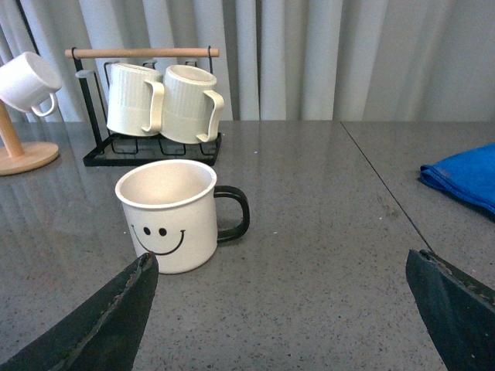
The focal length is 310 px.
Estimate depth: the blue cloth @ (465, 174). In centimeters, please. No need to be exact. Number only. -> 43
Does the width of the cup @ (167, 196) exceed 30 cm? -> Nope.
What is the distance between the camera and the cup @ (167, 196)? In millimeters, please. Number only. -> 345
